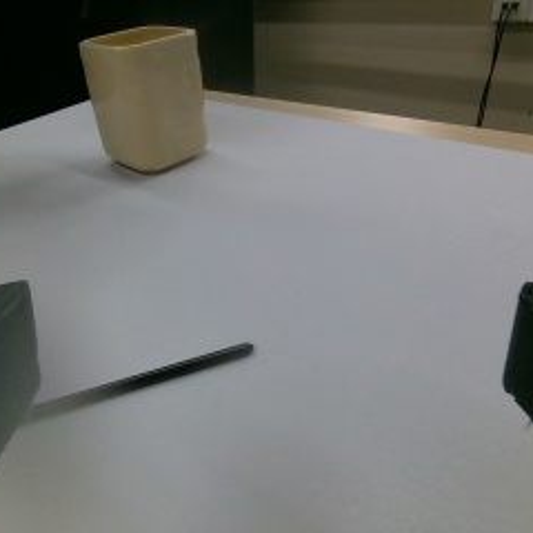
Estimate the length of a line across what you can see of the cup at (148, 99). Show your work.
Actual size ≈ 9.9 cm
Edge pixels: (94, 107), (204, 92)
Apparent size = √((204 - 94)² + (107 - 92)²) = 111 px
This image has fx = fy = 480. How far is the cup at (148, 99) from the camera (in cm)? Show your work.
Depth = focal length · actual size / apparent size = 480 · 9.9 / 111 = 42.8 cm
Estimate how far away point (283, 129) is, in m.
0.502
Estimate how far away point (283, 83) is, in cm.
177.5
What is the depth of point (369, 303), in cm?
26.1
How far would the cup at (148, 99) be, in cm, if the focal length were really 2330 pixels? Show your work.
Depth = focal length · actual size / apparent size = 2330 · 9.9 / 111 = 207.8 cm
